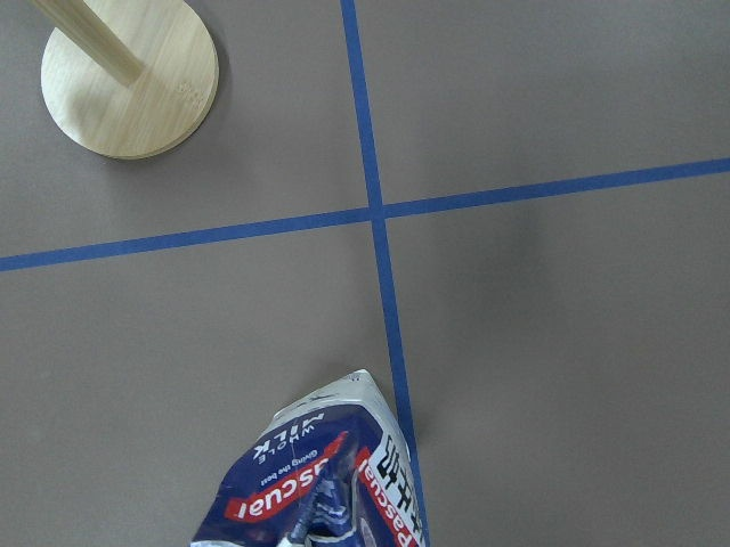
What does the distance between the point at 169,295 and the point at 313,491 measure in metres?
0.243

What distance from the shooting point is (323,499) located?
0.585 ft

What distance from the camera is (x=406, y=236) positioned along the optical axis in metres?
0.379

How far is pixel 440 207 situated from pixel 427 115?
6.8 cm

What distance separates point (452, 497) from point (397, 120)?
0.886 feet

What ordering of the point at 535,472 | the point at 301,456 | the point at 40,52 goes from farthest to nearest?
the point at 40,52
the point at 535,472
the point at 301,456

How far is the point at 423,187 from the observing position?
0.381 m

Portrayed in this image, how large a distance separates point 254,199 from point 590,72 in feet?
0.851

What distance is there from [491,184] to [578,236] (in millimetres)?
72

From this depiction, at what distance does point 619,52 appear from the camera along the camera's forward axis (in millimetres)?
384

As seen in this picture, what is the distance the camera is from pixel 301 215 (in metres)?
0.381

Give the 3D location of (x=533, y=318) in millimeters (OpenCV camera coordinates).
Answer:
(118, 30, 374)

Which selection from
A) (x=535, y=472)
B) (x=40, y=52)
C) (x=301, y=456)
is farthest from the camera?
(x=40, y=52)

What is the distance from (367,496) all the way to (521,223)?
23.4 centimetres

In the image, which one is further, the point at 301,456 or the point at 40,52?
the point at 40,52

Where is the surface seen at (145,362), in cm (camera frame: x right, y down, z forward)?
(-15.7, 6.2, 37.8)

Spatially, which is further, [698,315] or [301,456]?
[698,315]

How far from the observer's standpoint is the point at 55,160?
0.387 metres

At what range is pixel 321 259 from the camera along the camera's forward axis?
37.9 cm

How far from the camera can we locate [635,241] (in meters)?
0.376

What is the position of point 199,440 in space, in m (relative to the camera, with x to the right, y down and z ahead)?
(-0.117, 0.116, 0.374)

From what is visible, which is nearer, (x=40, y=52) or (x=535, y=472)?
(x=535, y=472)

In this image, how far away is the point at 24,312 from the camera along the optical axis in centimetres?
38.1
